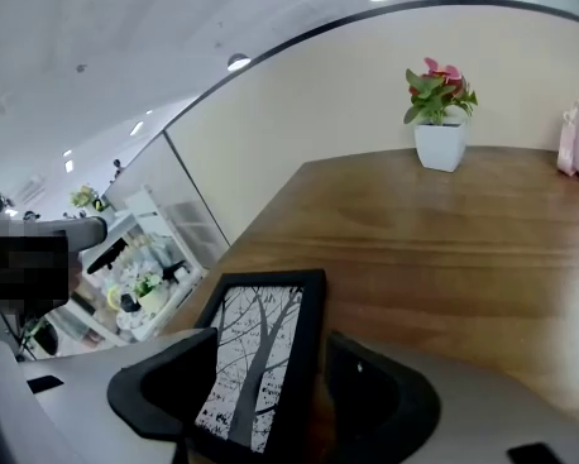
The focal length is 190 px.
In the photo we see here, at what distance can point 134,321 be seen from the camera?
553 millimetres

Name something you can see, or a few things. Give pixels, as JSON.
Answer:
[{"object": "table", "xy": [459, 257]}]

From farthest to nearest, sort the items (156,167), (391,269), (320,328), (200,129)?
(156,167) > (200,129) > (391,269) > (320,328)

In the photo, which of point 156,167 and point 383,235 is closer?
point 383,235

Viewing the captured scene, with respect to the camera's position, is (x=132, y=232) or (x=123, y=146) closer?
(x=132, y=232)

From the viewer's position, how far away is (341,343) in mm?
73

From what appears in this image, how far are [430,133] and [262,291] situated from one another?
29.6 centimetres

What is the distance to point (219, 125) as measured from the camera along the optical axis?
19.07 inches

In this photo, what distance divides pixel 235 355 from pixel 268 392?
39 millimetres

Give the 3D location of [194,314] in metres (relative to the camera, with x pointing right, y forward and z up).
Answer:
(-0.103, 0.181, -0.090)

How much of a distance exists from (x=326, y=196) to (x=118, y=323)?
0.919 meters

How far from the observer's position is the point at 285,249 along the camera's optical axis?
22.1cm

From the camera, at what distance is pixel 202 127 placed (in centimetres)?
50.7

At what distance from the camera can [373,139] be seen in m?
0.360

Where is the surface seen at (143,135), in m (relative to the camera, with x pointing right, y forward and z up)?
(-3.475, 3.565, 2.400)

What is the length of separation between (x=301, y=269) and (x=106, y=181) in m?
5.288

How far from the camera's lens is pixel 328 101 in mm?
348

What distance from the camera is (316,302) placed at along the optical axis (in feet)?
0.467
